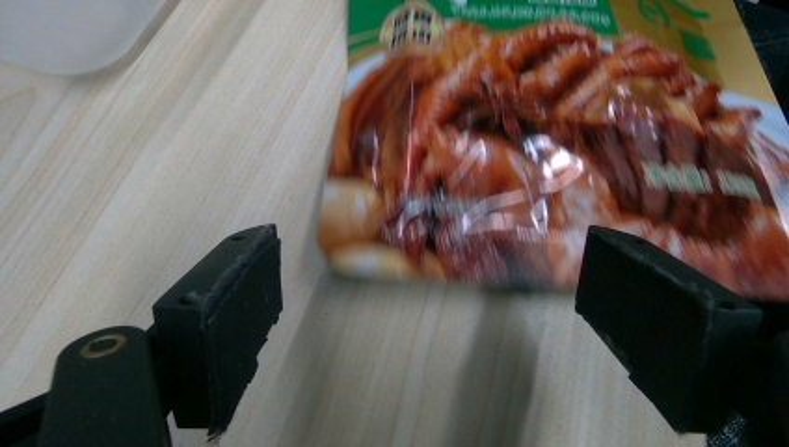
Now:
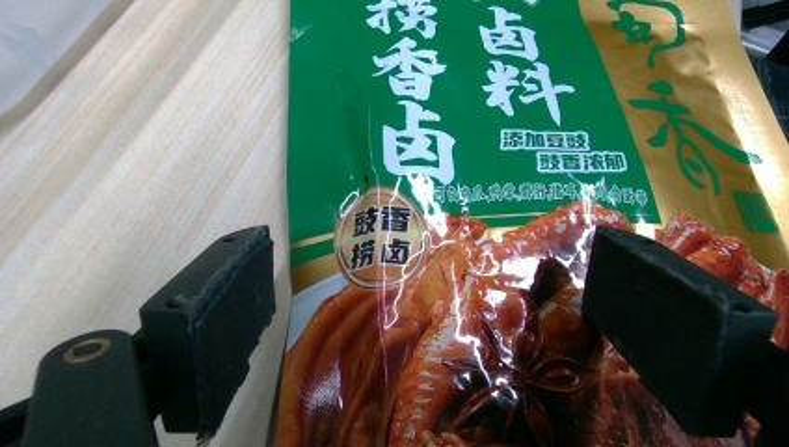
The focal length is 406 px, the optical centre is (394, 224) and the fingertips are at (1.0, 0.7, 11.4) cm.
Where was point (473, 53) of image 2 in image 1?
out of view
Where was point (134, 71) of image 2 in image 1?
[209, 26]
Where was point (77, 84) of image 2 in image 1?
[166, 37]
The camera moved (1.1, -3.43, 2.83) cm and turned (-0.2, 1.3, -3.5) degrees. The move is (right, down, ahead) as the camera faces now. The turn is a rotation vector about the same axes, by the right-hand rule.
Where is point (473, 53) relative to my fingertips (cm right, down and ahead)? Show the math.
Same point in image 1: out of view, so can't triangulate
Estimated depth ≈ 13.0 cm
Right of the camera = (x − centre x) × depth / focal length = (473 − 394) × 13.0 / 406 = 2.5 cm
Down from the camera = (y − centre y) × depth / focal length = (53 − 224) × 13.0 / 406 = -5.5 cm
Offset = (right, down, depth) − fingertips = (2.5, -5.5, 13.0) − (1.0, 0.7, 11.4) = (1.5, -6.2, 1.6) cm
Between the fingers? no
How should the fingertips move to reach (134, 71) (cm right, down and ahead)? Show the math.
Same point in image 1: (209, 26)
Lens distortion: small
Corrected for the turn = (209, 26) rotated by (0.2, -1.3, 3.5) degrees = (210, 11)
Parallax in x = 210 − 134 = 76 px
Pixels from centre = 210 − 394 = -184 px
Depth = (focal length × move right − pixels from centre × move ahead) / parallax = (406 × 1.1 − (-184) × 2.83) / 76 = (446.6 − (-520.72)) / 76 = 967.32 / 76 = 12.7 cm
Right of the camera = (x − centre x) × depth / focal length = (134 − 394) × 12.7 / 406 = -8.1 cm
Down from the camera = (y − centre y) × depth / focal length = (71 − 224) × 12.7 / 406 = -4.8 cm
Offset = (right, down, depth) − fingertips = (-8.1, -4.8, 12.7) − (1.0, 0.7, 11.4) = (-9.1, -5.5, 1.3) cm
Between the fingers? no
